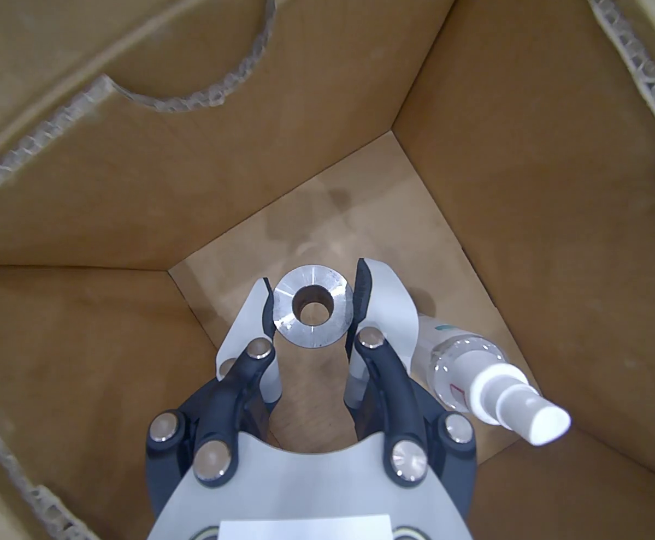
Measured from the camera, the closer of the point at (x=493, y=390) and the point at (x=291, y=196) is the point at (x=493, y=390).
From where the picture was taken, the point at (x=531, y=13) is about 8.7 cm away.
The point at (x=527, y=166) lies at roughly 12.6 cm from the camera.
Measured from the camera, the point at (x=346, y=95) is 13.6 cm away.
